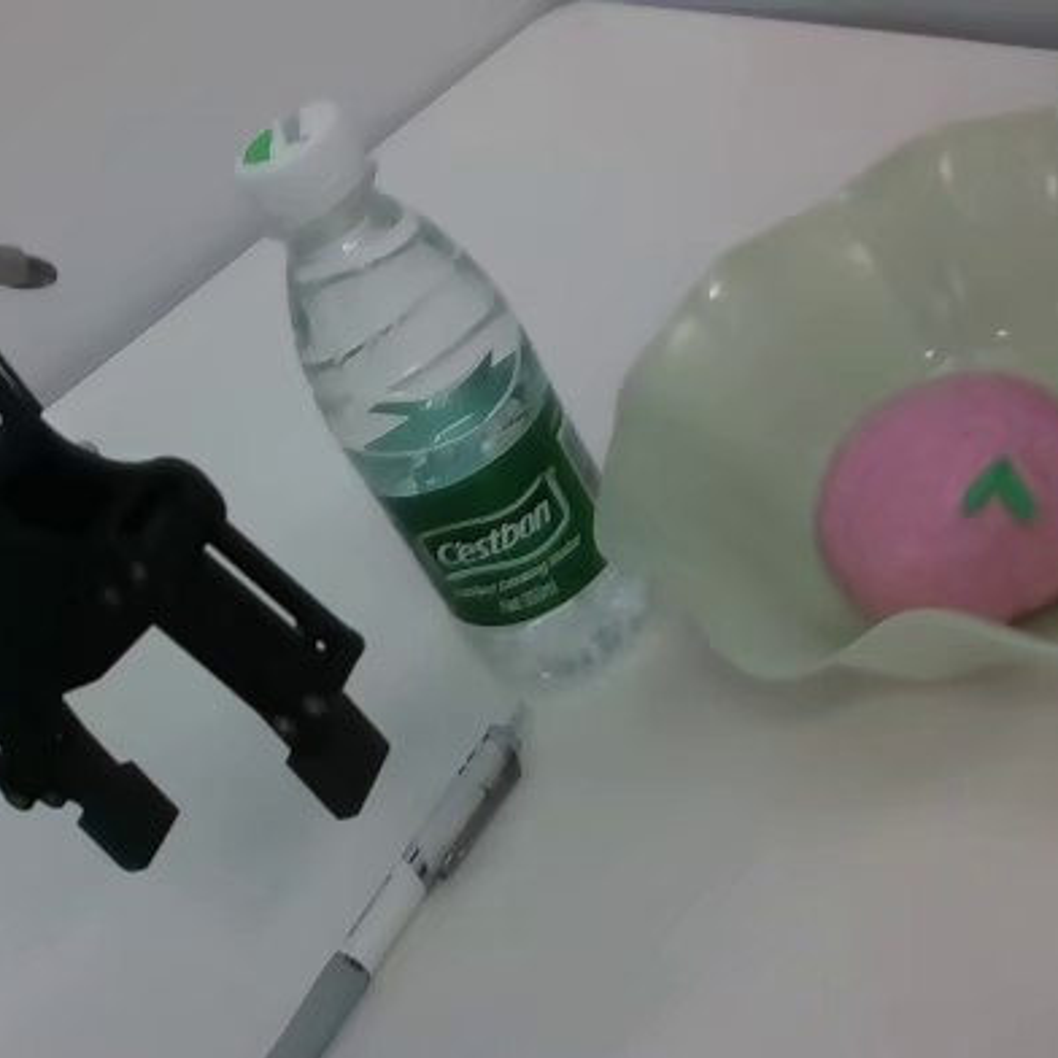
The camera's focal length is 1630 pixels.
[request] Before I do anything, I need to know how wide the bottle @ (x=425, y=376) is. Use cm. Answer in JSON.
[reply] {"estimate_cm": 5.6}
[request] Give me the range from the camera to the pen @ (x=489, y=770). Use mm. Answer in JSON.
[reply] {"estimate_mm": 464}
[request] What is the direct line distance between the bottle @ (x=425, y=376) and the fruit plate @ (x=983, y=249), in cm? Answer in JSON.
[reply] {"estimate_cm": 17.8}
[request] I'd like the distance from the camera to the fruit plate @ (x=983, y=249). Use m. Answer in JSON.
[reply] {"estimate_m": 0.478}
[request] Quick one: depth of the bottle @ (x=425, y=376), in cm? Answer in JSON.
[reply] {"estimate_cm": 42.9}
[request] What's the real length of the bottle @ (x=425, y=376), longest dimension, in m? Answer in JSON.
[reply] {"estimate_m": 0.179}
